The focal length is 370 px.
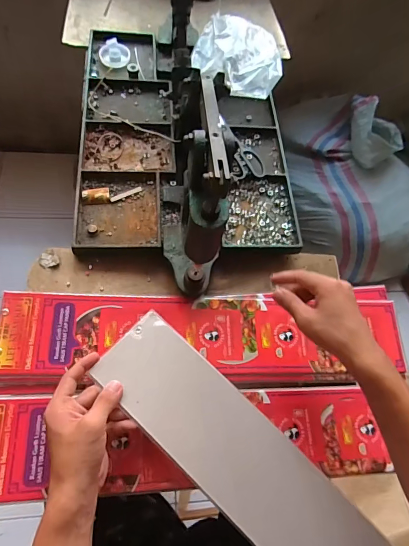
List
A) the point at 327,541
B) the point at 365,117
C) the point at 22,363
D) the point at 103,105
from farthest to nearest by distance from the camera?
the point at 365,117 → the point at 103,105 → the point at 22,363 → the point at 327,541

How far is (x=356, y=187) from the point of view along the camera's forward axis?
4.132 feet

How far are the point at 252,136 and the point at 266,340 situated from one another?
0.39 metres

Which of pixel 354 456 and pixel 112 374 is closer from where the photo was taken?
pixel 112 374

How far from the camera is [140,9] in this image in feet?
3.06

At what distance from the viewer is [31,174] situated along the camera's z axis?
1.54 meters

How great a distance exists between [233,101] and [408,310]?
3.785ft

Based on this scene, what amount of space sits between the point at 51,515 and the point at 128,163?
516 mm

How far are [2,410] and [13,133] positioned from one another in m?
1.39

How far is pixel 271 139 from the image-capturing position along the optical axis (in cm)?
70.8

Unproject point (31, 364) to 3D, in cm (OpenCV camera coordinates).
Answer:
(-22.3, 11.8, 47.6)

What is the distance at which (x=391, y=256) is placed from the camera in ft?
4.24

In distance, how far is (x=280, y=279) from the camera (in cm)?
47.9

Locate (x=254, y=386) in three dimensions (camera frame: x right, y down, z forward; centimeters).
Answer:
(7.0, 15.9, 51.9)

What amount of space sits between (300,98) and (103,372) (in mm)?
1577

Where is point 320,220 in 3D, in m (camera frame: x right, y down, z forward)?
(0.402, -0.181, 1.298)

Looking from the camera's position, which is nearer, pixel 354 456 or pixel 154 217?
pixel 354 456

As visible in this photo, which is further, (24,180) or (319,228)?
(24,180)

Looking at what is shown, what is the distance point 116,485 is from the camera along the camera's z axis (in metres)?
0.43

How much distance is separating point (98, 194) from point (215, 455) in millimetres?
422

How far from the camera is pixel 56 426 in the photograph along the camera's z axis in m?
0.39

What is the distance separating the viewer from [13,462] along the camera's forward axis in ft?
1.39

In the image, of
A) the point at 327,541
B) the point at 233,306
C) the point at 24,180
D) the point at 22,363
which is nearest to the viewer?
the point at 327,541
